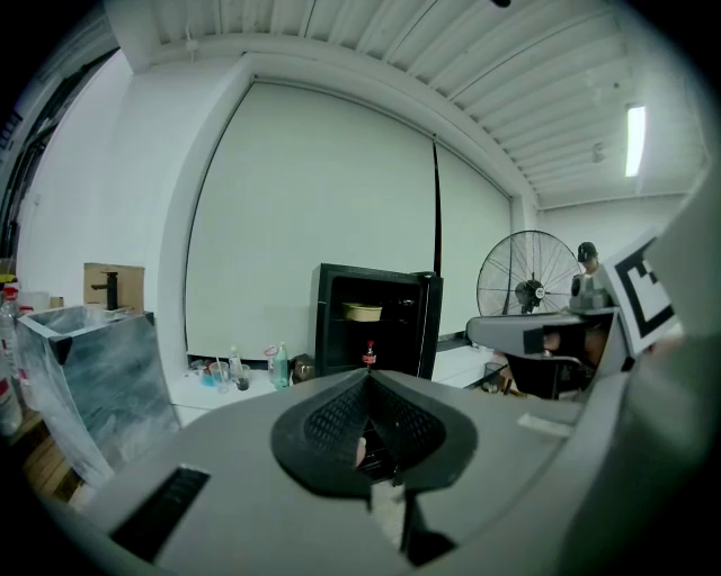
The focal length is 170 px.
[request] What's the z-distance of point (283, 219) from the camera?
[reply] 0.921 metres
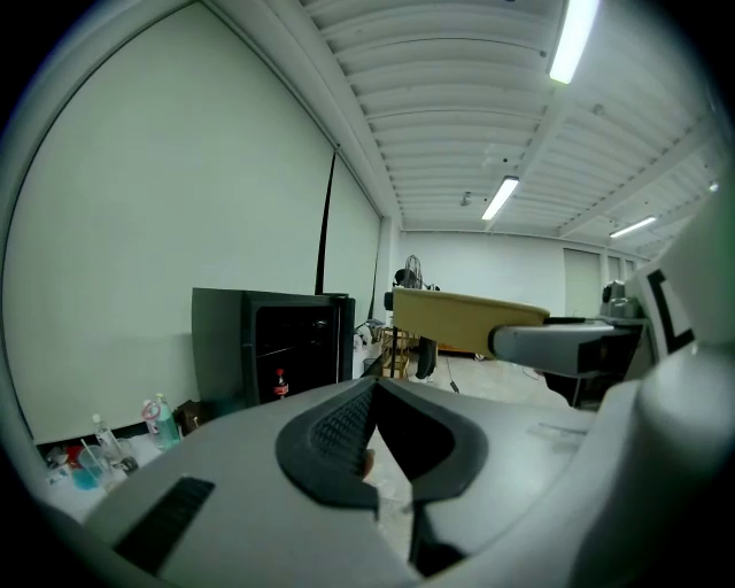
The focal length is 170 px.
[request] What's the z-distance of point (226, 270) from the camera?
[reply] 0.708 metres
